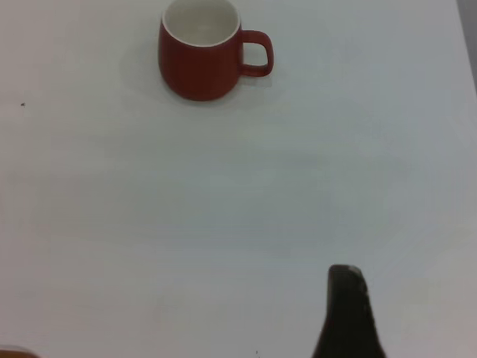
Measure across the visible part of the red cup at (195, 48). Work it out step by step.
Physical size ≈ 10.2 cm
Opposite edges: (159, 66), (241, 27)
Apparent size = sqrt((241 - 159)^2 + (66 - 27)^2) = 91 px
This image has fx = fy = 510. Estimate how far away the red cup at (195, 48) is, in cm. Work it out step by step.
Distance from the camera = focal length * physical size / apparent size = 510 * 10.2 / 91 = 57.2 cm
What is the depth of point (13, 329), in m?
0.438
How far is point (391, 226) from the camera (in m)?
0.522
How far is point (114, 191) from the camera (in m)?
0.511
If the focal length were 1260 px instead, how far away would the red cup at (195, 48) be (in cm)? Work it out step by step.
Distance from the camera = focal length * physical size / apparent size = 1260 * 10.2 / 91 = 141.2 cm
